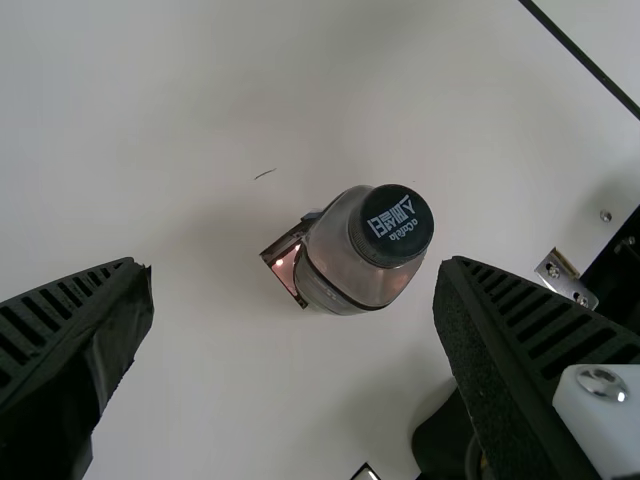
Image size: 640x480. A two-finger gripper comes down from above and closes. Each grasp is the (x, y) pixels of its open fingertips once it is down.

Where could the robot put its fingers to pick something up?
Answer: [[327, 310], [408, 180]]

